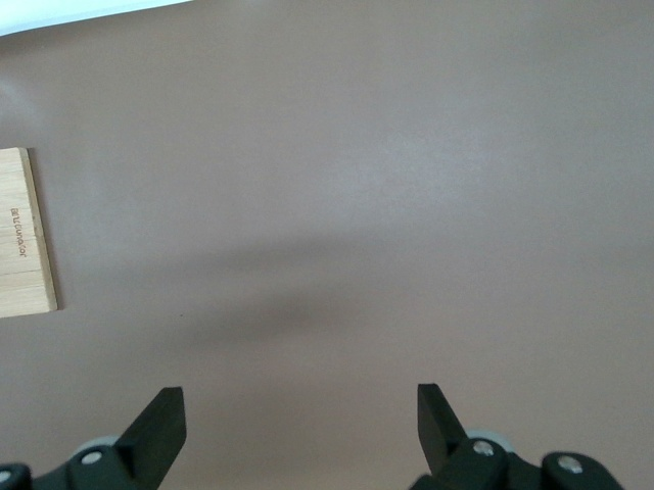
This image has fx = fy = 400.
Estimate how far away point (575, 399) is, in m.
0.558
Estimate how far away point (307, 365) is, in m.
0.574
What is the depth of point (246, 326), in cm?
57.2
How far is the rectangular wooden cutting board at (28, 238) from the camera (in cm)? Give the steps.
Actual size ≈ 22.0 cm
Opposite edges: (28, 160), (28, 313)
Apparent size = 313 − 160 = 153 px
Distance = focal length × actual size ÷ apparent size = 400 × 22.0 ÷ 153 = 57.5 cm
